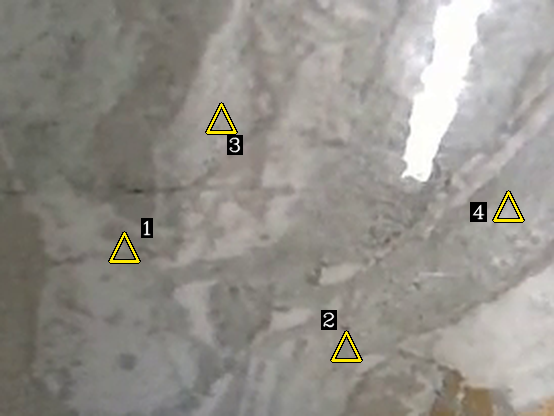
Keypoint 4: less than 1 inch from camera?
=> Nope.
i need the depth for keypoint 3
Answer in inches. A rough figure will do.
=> About 3 inches.
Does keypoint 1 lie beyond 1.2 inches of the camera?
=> Yep.
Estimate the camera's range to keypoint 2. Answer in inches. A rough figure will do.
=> I'd say 3 inches.
